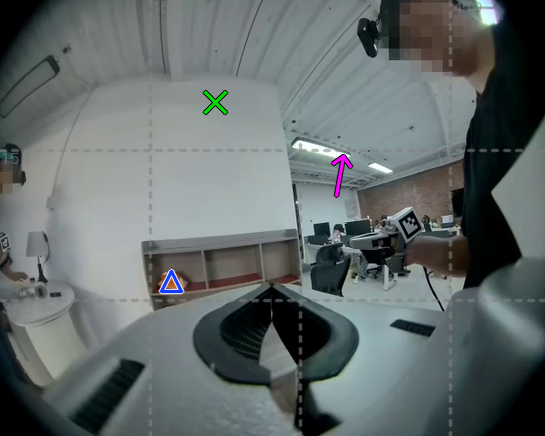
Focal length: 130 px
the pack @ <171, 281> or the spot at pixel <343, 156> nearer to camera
The closer one is the pack @ <171, 281>.
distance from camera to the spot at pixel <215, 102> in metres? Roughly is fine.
Maybe 0.9 meters.
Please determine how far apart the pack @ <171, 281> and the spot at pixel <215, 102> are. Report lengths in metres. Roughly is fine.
Around 1.3 meters, point to point.
